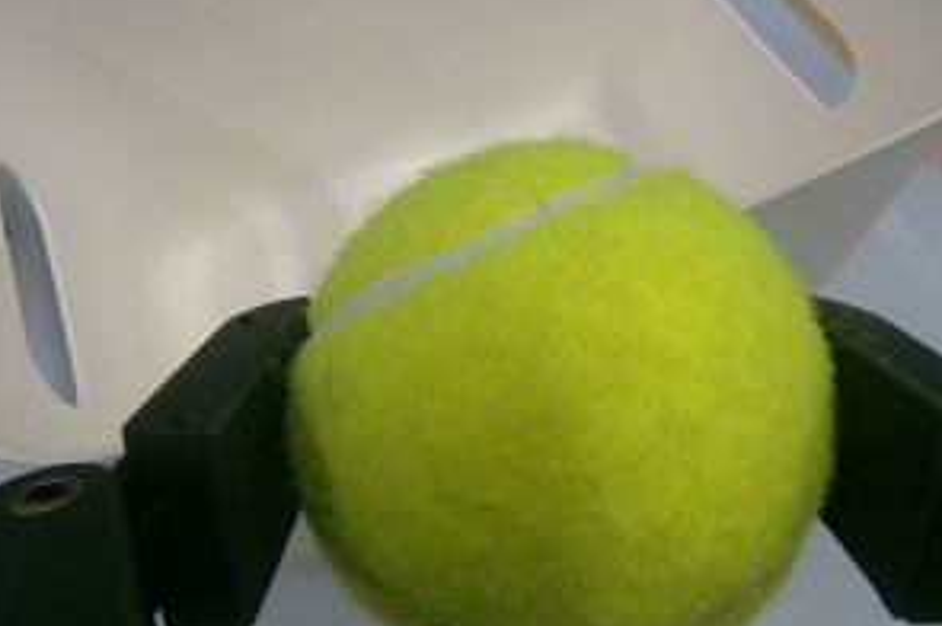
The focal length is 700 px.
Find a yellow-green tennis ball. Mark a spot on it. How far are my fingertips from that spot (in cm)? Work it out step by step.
Where the fingertips would meet: pixel (551, 397), depth ~ 11.2 cm
Yellow-green tennis ball: pixel (560, 375), depth ~ 7.0 cm
Ahead = object depth - fingertip depth = 7.0 - 11.2 = -4.2 cm
Right of the fingertips ~ -0.2 cm
Down from the fingertips ~ -0.5 cm
Distance = sqrt(ahead**2 + right**2 + down**2) = sqrt((-4.2)**2 + (-0.2)**2 + (-0.5)**2) = 4.2 cm
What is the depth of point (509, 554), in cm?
7.0
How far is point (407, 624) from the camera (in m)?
0.079
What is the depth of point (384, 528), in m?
0.075
